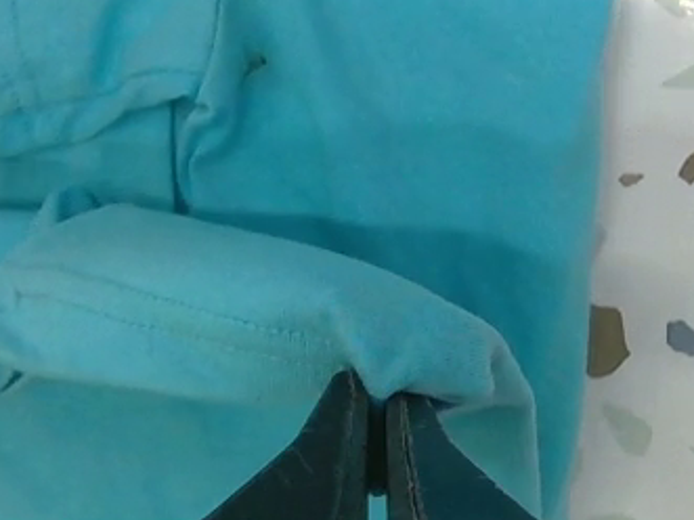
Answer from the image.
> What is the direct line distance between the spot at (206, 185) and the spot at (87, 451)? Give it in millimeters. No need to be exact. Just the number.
76
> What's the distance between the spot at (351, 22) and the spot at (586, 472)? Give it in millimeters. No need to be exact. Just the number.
126
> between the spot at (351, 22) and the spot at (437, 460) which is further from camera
spot at (351, 22)
